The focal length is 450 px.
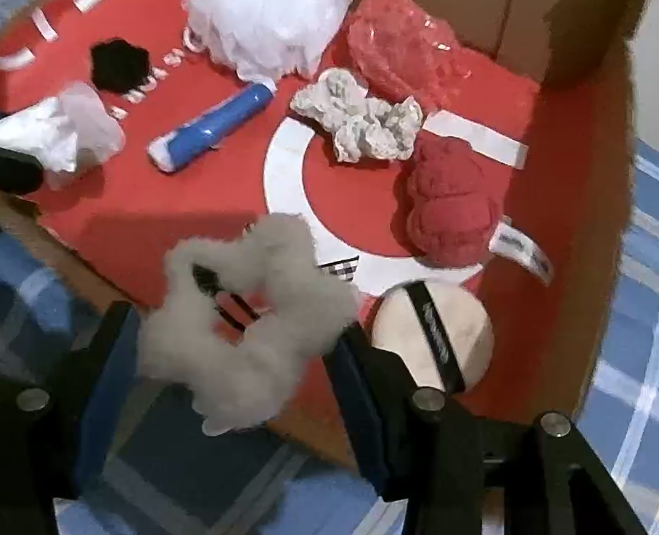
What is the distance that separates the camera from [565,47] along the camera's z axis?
234mm

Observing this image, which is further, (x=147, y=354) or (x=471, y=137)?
(x=471, y=137)

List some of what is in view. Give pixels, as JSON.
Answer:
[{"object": "fluffy grey scrunchie", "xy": [253, 317]}]

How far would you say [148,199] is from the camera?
0.222m

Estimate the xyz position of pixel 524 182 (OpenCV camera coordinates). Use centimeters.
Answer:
(11.2, -4.3, 23.4)

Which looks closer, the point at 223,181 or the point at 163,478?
the point at 163,478

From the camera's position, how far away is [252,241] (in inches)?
5.06

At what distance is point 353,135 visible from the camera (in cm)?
21.4

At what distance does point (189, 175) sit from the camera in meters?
0.229

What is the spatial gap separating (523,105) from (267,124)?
16.7cm

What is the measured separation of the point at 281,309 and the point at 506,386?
0.110m

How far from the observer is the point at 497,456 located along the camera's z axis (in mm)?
78

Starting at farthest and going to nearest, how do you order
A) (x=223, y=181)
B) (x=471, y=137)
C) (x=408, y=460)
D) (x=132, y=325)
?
(x=471, y=137)
(x=223, y=181)
(x=132, y=325)
(x=408, y=460)

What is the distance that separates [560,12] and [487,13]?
0.051 m

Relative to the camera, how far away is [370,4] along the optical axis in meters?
0.229

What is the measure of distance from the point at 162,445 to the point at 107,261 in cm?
9.5

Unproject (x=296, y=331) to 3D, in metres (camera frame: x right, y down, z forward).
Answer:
(-0.008, 0.016, 0.109)

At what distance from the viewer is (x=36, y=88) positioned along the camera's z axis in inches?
9.32
